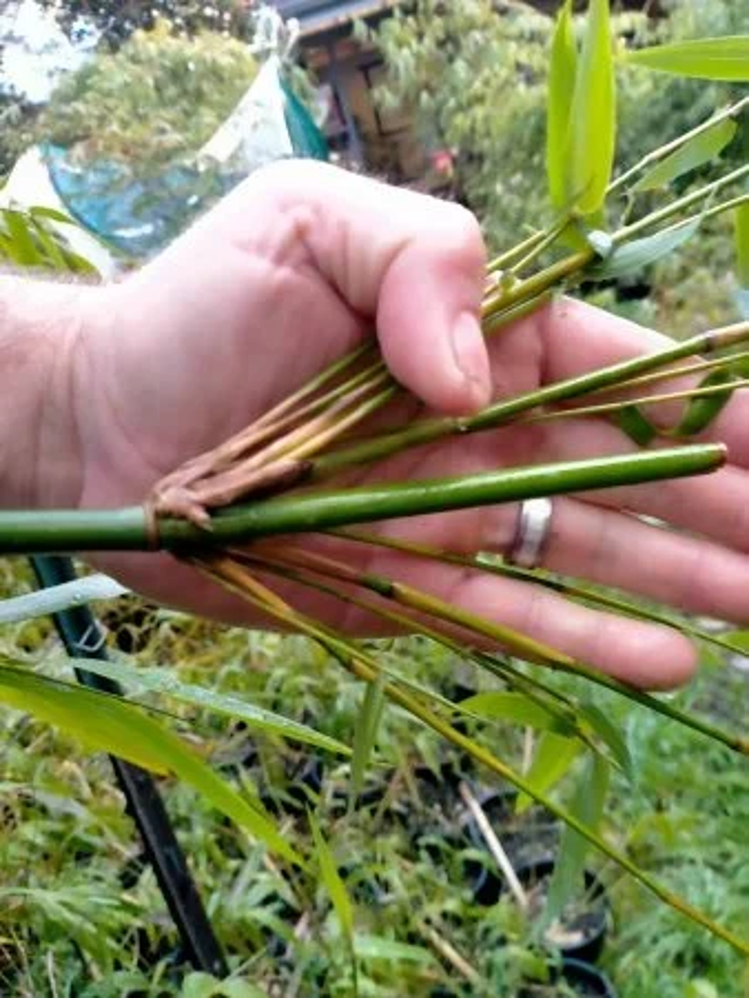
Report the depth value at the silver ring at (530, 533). Maybe 68.6 centimeters.
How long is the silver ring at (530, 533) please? Probably 2.2 centimeters.
